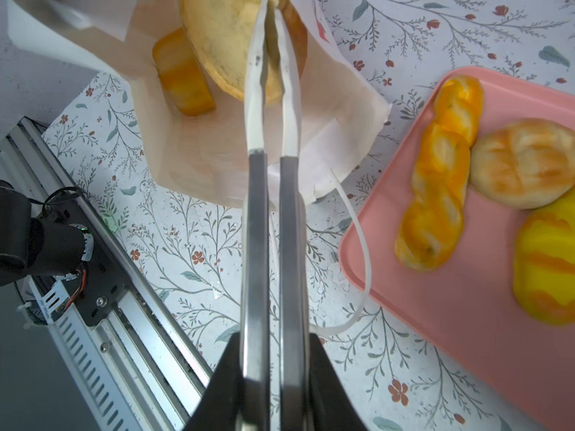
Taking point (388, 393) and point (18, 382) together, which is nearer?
point (388, 393)

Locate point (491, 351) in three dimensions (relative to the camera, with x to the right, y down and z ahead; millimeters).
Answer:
(177, 111, 222)

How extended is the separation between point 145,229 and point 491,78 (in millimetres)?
452

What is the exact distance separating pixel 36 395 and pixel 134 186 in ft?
0.880

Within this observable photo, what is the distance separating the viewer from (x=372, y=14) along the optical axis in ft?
1.108

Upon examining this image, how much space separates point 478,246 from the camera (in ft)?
0.798

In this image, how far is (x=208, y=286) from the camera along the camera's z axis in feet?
0.932

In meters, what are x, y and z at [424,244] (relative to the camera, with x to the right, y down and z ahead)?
(0.122, 0.024, 0.224)

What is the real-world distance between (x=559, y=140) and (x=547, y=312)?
0.132 meters

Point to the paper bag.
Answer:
(194, 149)

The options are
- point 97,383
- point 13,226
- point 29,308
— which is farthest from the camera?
point 29,308

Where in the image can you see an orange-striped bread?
(183,82)

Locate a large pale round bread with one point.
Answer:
(224, 49)

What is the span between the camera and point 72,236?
29.6cm

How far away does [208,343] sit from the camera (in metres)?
0.269

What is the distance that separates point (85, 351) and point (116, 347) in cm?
4.7

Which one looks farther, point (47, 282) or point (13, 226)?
point (47, 282)

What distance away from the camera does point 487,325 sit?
0.745 feet

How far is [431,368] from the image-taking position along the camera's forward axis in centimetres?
22.9

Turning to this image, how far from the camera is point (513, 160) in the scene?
219mm
